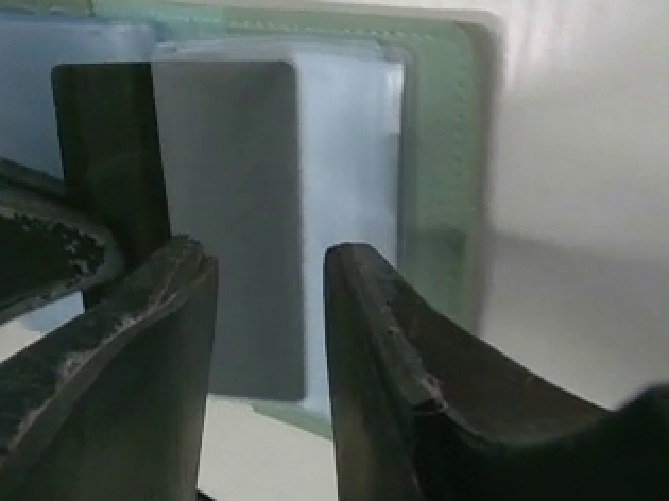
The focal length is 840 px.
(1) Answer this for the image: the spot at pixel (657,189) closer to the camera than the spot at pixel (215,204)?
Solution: yes
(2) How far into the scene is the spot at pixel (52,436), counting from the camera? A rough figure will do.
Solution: Roughly 6 cm.
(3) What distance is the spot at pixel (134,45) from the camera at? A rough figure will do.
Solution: The depth is 20 cm.
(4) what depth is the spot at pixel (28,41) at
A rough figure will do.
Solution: I'd estimate 22 cm.
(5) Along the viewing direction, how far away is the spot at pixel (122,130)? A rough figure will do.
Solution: Around 18 cm.
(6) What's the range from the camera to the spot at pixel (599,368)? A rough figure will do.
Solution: About 17 cm.
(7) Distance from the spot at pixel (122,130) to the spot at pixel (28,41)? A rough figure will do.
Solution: Estimated: 6 cm.
